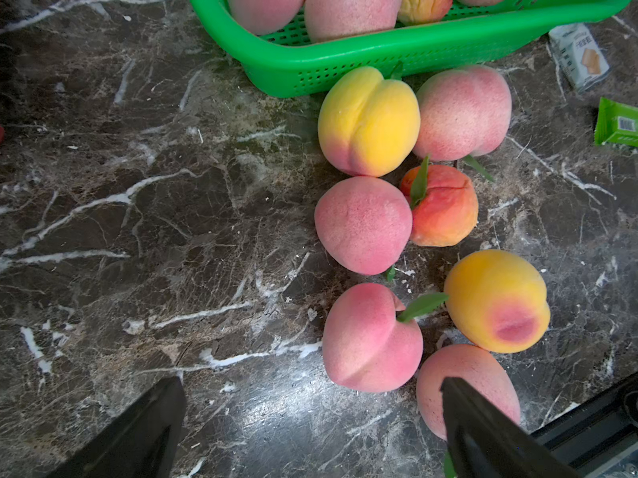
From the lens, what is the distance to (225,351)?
23.4cm

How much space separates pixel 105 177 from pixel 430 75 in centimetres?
33.4

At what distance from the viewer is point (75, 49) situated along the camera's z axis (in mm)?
226

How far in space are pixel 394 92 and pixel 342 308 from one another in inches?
6.17

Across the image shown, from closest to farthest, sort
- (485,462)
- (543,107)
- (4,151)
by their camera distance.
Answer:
(485,462) → (4,151) → (543,107)

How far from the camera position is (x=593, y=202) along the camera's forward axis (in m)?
0.332

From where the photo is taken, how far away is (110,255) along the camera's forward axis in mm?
220

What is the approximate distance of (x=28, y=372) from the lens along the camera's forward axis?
0.203 m

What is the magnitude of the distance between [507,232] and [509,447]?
11.52 inches

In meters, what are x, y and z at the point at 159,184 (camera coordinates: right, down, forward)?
(-0.141, -0.045, 0.233)

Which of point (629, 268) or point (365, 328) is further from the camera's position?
point (629, 268)

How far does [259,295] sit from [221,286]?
35mm

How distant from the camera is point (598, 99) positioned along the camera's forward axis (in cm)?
34.6

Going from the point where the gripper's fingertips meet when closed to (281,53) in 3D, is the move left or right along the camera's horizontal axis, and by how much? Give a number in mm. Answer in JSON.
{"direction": "left", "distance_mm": 20}

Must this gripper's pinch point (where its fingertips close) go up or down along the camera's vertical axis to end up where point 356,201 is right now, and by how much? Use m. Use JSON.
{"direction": "up", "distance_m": 0.076}

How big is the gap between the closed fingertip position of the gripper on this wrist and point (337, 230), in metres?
0.125

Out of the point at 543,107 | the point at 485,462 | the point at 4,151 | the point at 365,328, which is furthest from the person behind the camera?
the point at 543,107

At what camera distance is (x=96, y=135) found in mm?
225

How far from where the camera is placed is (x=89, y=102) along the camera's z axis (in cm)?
22.6

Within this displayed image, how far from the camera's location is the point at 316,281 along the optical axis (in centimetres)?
25.5

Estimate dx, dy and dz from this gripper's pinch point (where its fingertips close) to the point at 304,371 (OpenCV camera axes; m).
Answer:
(-0.011, 0.064, 0.151)

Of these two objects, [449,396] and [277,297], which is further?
[277,297]

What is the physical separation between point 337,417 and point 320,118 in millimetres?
251

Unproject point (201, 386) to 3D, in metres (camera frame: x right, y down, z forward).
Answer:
(-0.101, 0.119, 0.228)

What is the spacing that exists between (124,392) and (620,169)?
58.5cm

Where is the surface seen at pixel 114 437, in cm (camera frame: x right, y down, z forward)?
(-5.1, 4.6, 6.6)
